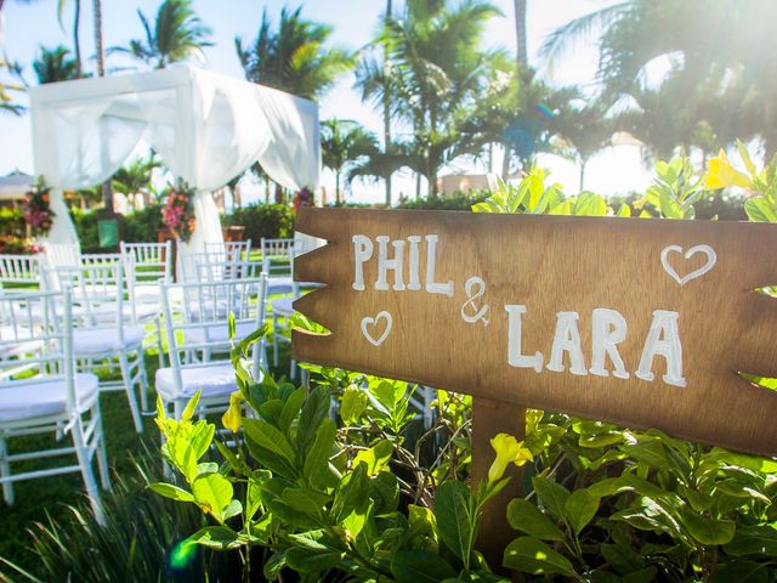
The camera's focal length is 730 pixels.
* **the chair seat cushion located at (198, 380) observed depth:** 308 centimeters.
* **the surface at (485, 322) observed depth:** 142 centimeters.
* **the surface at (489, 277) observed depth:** 141 centimeters.
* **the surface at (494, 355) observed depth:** 141 centimeters.
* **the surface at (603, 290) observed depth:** 135 centimeters.
